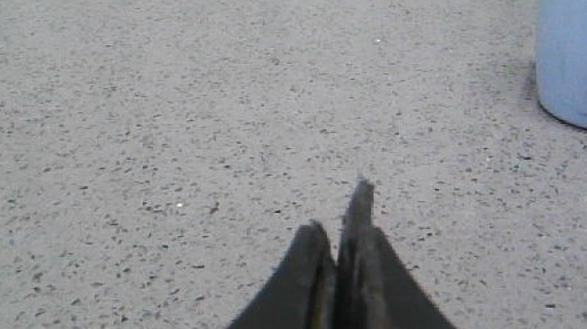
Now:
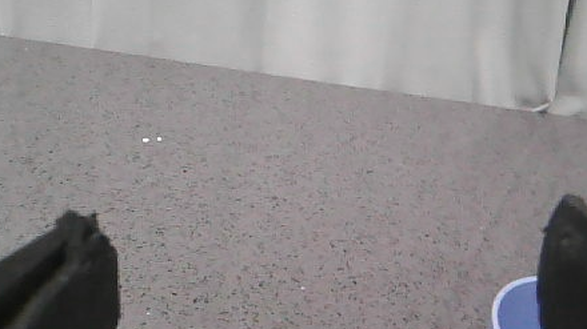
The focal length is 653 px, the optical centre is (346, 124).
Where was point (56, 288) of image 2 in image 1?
on the gripper
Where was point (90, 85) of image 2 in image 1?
out of view
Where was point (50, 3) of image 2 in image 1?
out of view
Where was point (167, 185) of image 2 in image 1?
out of view
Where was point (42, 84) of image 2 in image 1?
out of view
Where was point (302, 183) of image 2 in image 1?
out of view
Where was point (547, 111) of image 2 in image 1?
out of view
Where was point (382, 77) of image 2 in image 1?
out of view
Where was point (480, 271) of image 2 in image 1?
[534, 4]
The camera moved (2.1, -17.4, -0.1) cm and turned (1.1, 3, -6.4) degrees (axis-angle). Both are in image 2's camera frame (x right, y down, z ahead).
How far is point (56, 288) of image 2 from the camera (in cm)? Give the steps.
Match in image 1: it moves with the camera, so can't triangulate
Depth by eye ≈ 8.1 cm
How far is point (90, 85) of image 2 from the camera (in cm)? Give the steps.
Match in image 1: out of view, so can't triangulate
Depth by eye ≈ 64.8 cm
